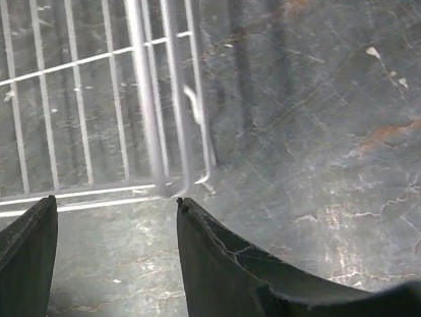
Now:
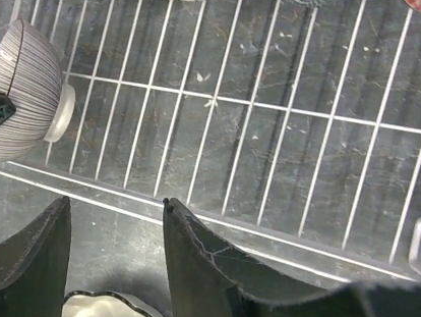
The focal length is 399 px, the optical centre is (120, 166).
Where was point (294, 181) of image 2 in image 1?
[98, 136]
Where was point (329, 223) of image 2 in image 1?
[142, 162]
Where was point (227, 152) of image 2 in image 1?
[37, 134]
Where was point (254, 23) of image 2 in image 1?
[17, 8]
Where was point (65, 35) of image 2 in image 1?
out of view
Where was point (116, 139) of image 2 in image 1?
out of view
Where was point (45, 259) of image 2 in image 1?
on the gripper
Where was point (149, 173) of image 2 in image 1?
out of view
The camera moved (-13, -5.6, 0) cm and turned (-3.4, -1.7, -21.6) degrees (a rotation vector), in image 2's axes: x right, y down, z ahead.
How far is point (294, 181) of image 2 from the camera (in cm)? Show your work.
Same point in image 1: (98, 136)
Lens distortion: small
Without the rotation = (98, 136) rotated by (3.4, 1.7, 21.6) degrees = (127, 109)
Disparity in x = 127 − 294 = -167 px
Pixels from centre = 127 − 120 = 7 px
Depth = (focal length × move right − pixels from centre × move ahead) ÷ disparity = (399 × (-13) − 7 × 0) ÷ (-167) = (-5187 − 0) ÷ (-167) = -5187 ÷ (-167) = 31.1 cm
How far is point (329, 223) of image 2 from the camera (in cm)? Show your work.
Same point in image 1: (142, 162)
Lens distortion: small
Without the rotation = (142, 162) rotated by (3.4, 1.7, 21.6) degrees = (158, 149)
Disparity in x = 158 − 329 = -171 px
Pixels from centre = 158 − 120 = 38 px
Depth = (focal length × move right − pixels from centre × move ahead) ÷ disparity = (399 × (-13) − 38 × 0) ÷ (-171) = (-5187 − 0) ÷ (-171) = -5187 ÷ (-171) = 30.3 cm
